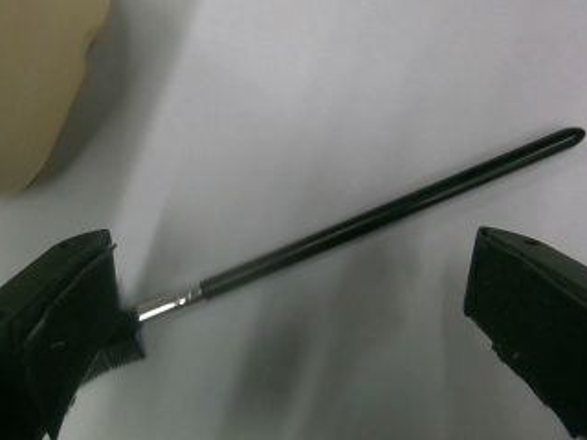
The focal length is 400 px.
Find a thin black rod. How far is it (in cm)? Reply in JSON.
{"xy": [349, 230], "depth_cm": 11.6}
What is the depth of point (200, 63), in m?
0.121
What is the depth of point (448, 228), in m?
0.116
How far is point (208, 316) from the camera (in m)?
0.119
